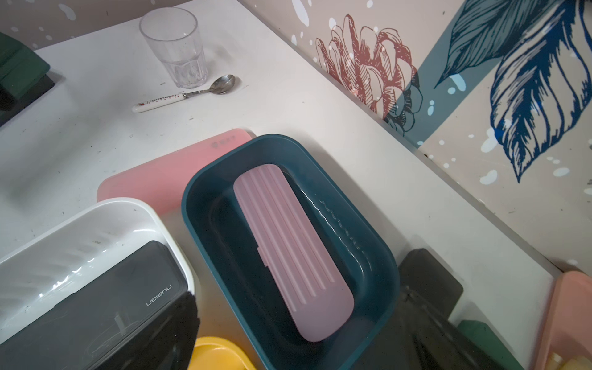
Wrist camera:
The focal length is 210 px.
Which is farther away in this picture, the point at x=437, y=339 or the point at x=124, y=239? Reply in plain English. Between the point at x=437, y=339 and the point at x=124, y=239, the greater distance from the camera belongs to the point at x=124, y=239.
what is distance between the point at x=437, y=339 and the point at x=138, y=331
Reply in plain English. The actual distance between the point at x=437, y=339 and the point at x=138, y=331 is close to 26.7cm.
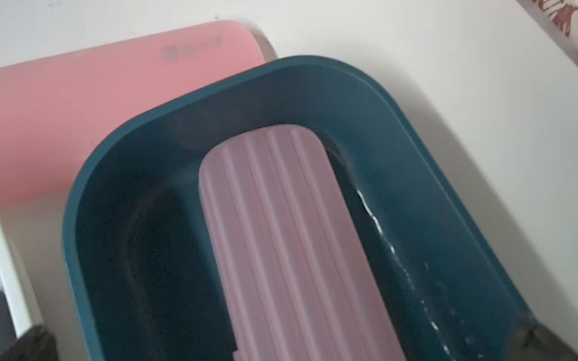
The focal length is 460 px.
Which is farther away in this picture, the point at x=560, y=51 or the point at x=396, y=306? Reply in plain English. Between the point at x=560, y=51 and the point at x=396, y=306, the greater distance from the camera belongs to the point at x=560, y=51.
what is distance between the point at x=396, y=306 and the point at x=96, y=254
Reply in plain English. The actual distance between the point at x=396, y=306 and the point at x=96, y=254 is close to 15.5cm.
